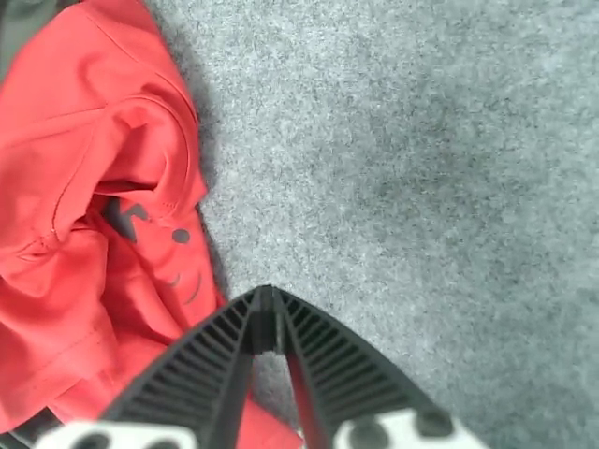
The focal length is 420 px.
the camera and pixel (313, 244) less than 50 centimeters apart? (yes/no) Yes
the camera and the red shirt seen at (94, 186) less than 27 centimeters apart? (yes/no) Yes
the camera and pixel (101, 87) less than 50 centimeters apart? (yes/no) Yes
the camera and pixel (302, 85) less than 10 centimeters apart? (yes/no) No
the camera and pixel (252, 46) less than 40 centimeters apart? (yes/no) Yes
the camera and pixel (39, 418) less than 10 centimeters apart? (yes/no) No
